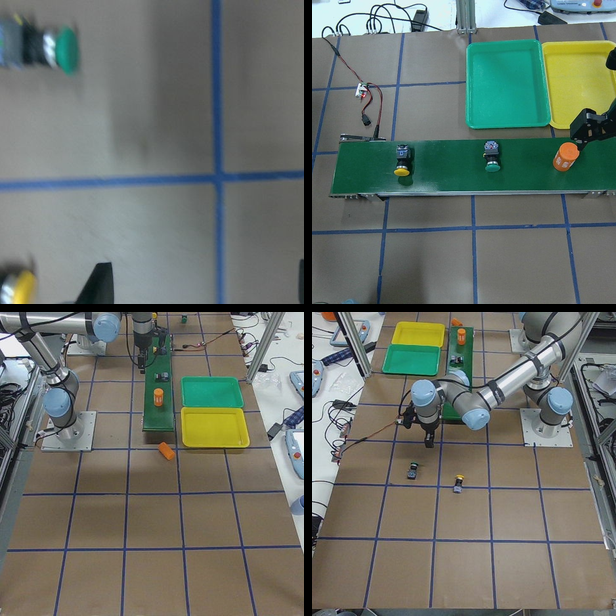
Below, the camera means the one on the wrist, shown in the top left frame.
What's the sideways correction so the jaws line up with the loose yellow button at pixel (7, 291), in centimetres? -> Roughly 17.3 centimetres left.
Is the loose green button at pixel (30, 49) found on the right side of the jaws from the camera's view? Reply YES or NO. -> NO.
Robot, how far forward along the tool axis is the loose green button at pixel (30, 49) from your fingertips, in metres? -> Roughly 0.103 metres ahead of the tips.
